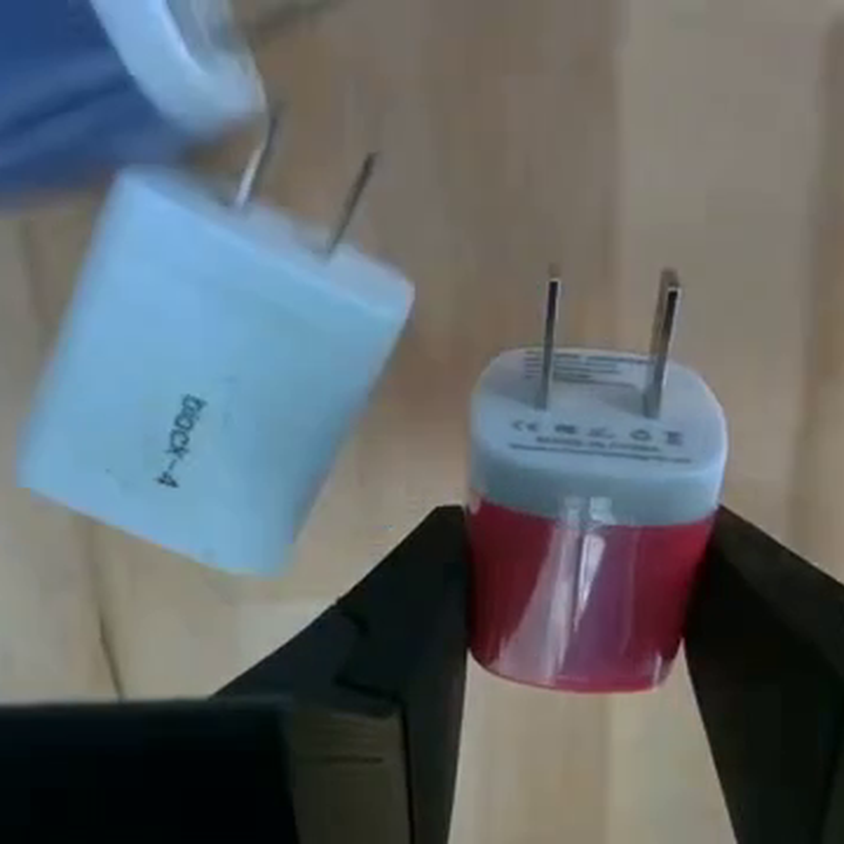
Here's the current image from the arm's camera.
Input: Do you know how wide the light blue charger is, in centimetres?
Output: I'd say 3.7 cm.
Input: How far away does the light blue charger sit from the point where this was shot, in centimetres?
Output: Looks like 9.7 cm.
Input: How far away from the viewer does the red charger plug sit, in centimetres?
Output: 8.3 cm or so.
Input: Using depth, how far is the light blue charger at (202,388) from the red charger plug at (594,552), in centimetres?
Output: The distance is about 5.4 cm.
